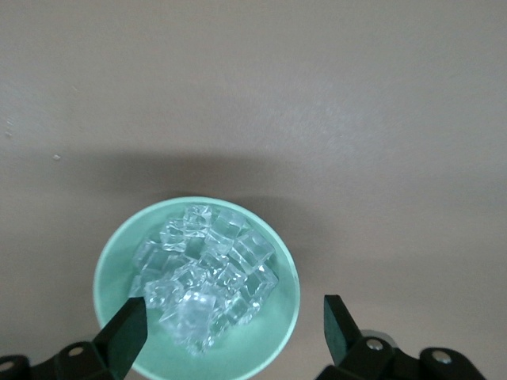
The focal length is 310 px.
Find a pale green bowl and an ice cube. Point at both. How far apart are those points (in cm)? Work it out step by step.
Pale green bowl: pixel (240, 354), depth ≈ 21.7 cm
Ice cube: pixel (223, 233), depth ≈ 21.5 cm
Gap across the image ≈ 8.7 cm
Depth gap = 21.7 − 21.5 = 0.2 cm
Straight-line distance = √(gap across the image² + depth gap²) = √(8.7² + 0.2²) = 8.7 cm
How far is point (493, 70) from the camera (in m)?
0.229
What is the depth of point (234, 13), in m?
0.223
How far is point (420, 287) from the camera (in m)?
0.251
